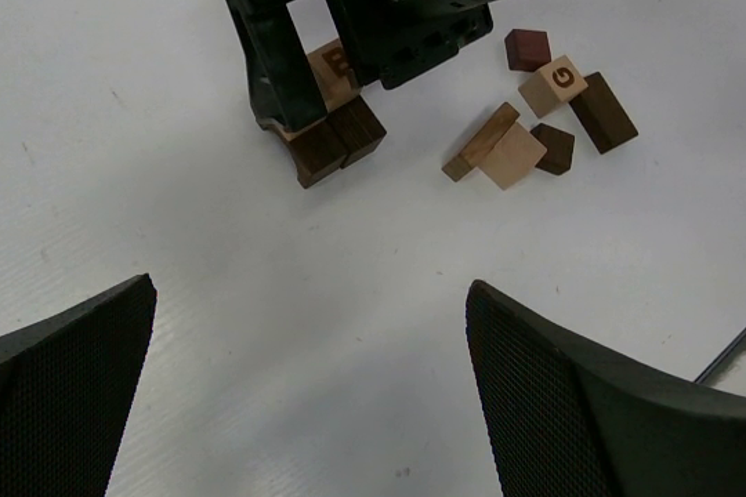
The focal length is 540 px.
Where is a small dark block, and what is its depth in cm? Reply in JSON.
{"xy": [528, 47], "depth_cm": 41.5}
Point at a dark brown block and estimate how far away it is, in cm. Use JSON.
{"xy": [598, 109], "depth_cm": 41.2}
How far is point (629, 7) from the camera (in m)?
0.47
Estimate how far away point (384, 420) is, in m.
0.33
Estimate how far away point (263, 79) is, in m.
0.27
